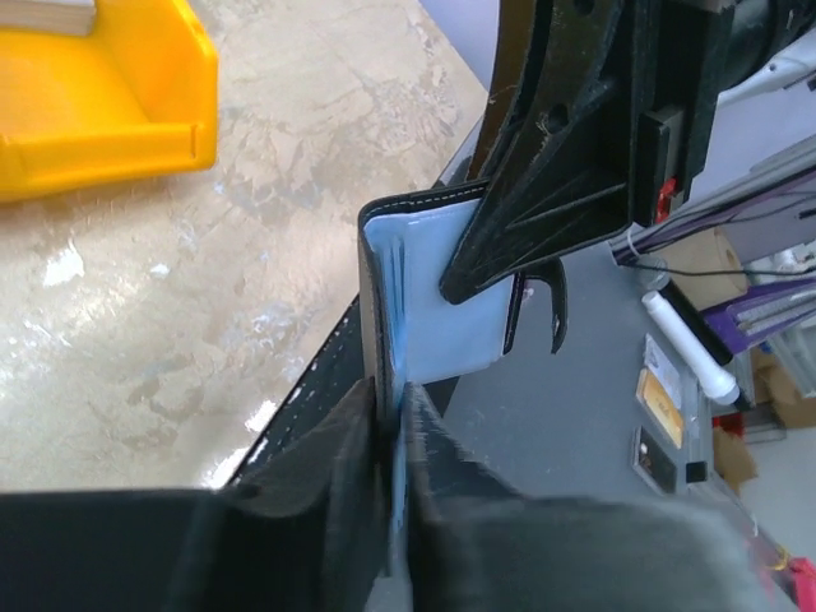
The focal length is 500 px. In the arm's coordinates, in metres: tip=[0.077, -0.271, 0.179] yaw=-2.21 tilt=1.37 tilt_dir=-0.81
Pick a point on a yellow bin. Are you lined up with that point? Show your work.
Yellow bin: pixel (115, 105)
Going straight down, the gripper lands at: (190, 468)
Offset right in the image ~ -0.088 m
Offset up in the image ~ 0.207 m
Image right, in the arm's axes = (cos(yaw), sin(yaw)) = (cos(-2.21), sin(-2.21)) = (-0.597, -0.803)
Image up, in the arm's axes = (-sin(yaw), cos(yaw)) = (0.803, -0.597)
Move = offset right * image right + offset up * image up = -0.088 * (-0.597, -0.803) + 0.207 * (0.803, -0.597) = (0.219, -0.053) m
New position = tip + move = (0.077, -0.271) + (0.219, -0.053) = (0.296, -0.324) m
Distance to move = sqrt(0.219**2 + (-0.053)**2) = 0.225 m
Lined up (within 0.02 m)? 0.225 >= 0.02, so no
